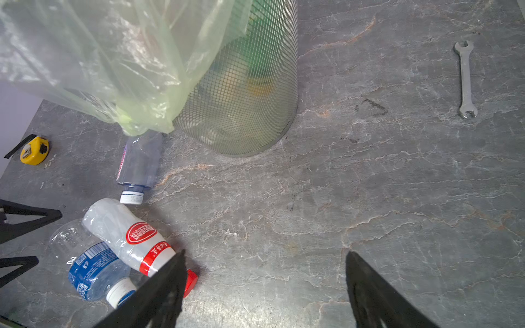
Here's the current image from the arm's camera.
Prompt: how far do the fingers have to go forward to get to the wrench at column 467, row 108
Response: Estimated 21.1 centimetres.

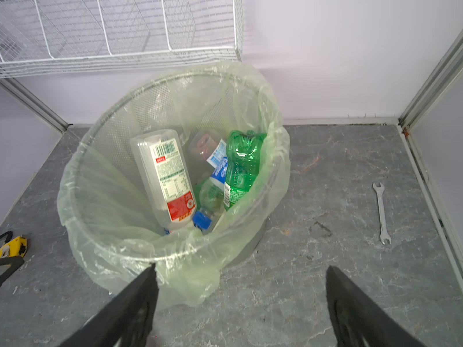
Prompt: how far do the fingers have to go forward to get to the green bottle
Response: Estimated 19.9 centimetres.

